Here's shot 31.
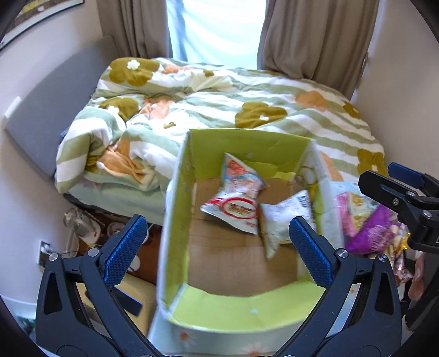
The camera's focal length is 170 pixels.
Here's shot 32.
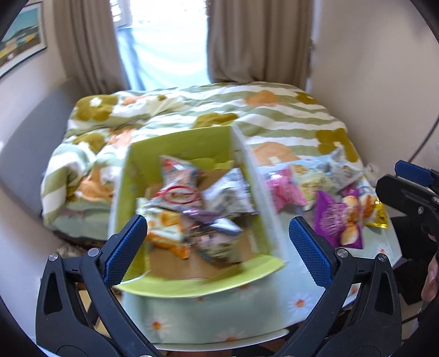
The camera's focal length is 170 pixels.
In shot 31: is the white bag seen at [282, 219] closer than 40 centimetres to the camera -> Yes
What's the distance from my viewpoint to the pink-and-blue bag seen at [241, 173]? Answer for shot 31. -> Roughly 29.5 centimetres from the viewpoint.
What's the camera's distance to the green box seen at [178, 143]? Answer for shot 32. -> 37.5 centimetres or so.
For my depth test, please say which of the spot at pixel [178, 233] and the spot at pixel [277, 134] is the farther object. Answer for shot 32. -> The spot at pixel [277, 134], I'd say.
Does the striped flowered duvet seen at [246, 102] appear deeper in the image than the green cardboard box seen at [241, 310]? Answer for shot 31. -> Yes
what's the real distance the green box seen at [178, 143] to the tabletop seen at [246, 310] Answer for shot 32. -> Best guess: 38.4 centimetres.
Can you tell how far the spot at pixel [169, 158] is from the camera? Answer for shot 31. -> Estimated at 49.5 centimetres.
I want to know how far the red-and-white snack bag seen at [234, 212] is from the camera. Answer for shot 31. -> Looks like 28.2 centimetres.
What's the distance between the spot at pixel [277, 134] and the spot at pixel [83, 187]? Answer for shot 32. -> It's about 95.0 centimetres.
